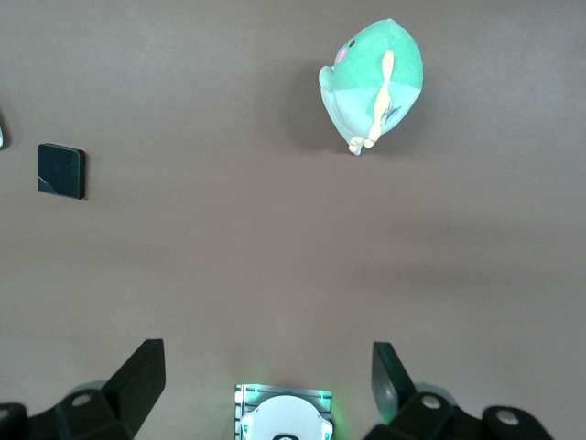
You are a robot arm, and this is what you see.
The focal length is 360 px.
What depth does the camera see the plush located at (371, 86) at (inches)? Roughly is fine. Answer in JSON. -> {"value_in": 15}
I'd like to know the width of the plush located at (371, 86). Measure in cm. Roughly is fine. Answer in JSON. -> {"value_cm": 11}
